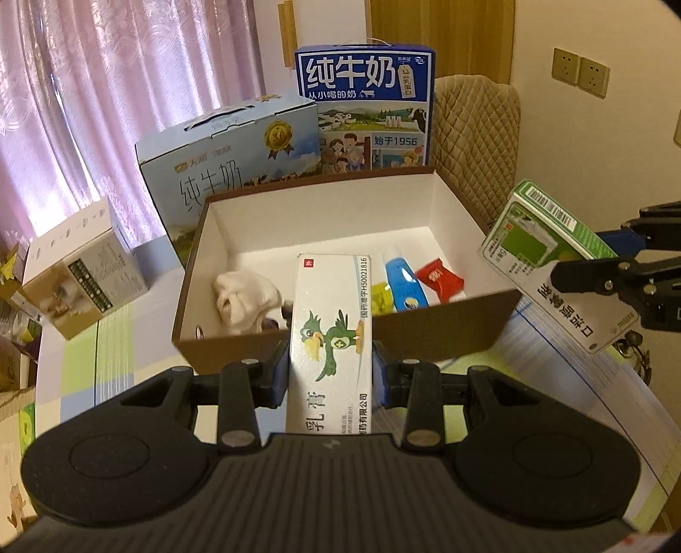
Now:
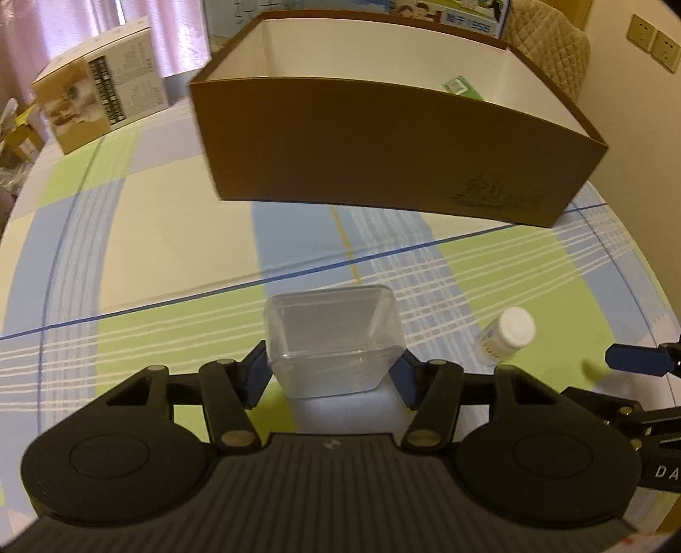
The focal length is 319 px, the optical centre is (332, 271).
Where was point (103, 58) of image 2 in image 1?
[80, 261]
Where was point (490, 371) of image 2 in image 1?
hidden
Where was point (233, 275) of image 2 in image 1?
hidden
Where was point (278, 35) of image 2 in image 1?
[226, 215]
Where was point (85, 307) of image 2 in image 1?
hidden
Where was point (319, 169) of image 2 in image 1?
hidden
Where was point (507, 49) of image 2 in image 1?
[435, 172]
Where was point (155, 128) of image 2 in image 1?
[142, 316]
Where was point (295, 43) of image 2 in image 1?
[243, 219]
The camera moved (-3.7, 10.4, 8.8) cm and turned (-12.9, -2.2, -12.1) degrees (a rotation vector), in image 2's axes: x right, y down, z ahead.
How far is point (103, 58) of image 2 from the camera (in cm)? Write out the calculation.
Match in image 1: (80, 261)
Lens distortion: too large to triangulate
Depth by eye ≈ 25.7 cm
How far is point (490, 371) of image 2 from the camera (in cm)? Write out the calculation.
Match in image 1: hidden, so can't triangulate
Depth by eye ≈ 20.4 cm
